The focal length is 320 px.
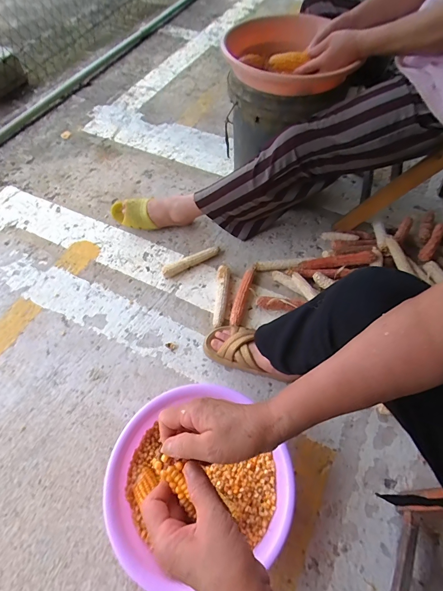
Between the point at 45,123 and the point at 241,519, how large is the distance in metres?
1.662

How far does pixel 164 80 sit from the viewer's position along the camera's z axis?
168.8 cm

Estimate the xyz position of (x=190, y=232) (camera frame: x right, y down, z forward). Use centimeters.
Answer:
(-10.2, -20.7, 105.2)

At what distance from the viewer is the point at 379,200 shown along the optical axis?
883 mm

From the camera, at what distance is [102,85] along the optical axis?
1640mm

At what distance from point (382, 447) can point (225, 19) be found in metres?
2.735

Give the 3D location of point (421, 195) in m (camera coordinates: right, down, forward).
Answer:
(0.714, -0.357, 1.138)

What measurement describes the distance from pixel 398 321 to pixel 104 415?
0.675 m

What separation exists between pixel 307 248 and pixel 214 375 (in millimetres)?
506

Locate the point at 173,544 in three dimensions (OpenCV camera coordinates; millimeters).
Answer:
(-39, 202, 259)

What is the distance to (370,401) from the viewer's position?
0.297 meters

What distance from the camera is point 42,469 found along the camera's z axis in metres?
0.685

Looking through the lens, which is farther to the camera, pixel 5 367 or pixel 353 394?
pixel 5 367

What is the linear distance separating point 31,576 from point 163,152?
1326mm

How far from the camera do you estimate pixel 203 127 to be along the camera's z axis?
1.442m

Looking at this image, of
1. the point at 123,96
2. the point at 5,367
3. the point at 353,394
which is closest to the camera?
the point at 353,394

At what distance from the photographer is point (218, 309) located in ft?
2.817

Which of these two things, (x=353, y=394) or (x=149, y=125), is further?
(x=149, y=125)

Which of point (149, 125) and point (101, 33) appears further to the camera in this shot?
point (101, 33)

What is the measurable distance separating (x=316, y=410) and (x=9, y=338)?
86.0 cm

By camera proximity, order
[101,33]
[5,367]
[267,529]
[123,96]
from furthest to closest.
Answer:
1. [101,33]
2. [123,96]
3. [5,367]
4. [267,529]

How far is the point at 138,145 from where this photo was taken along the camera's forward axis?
1.355 metres

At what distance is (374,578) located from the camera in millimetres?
586
